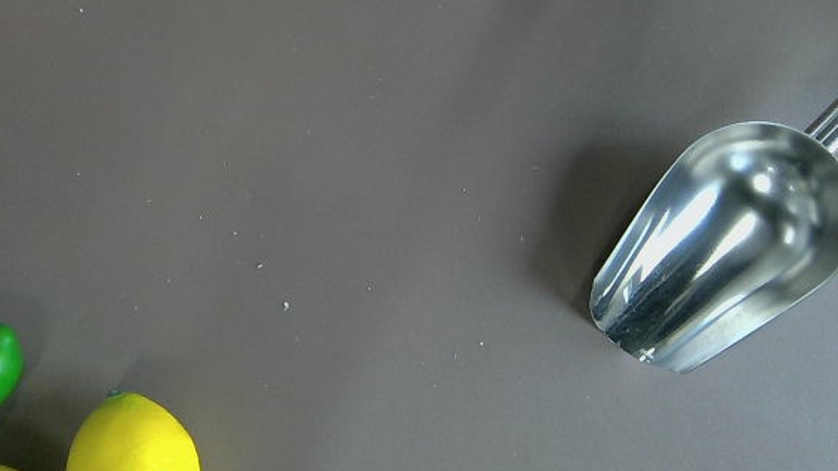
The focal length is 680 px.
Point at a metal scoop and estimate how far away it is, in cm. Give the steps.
Location: (730, 240)
Endpoints: (680, 157), (781, 312)
Span in the image = √((781 − 680)² + (312 − 157)²) = 185 px
Physical span ≈ 9.6 cm
Distance from the camera = focal length × physical span / span in the image = 680 × 9.6 / 185 = 35.3 cm
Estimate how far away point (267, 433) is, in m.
0.384
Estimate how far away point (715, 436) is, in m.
0.379
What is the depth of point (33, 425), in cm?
38.7
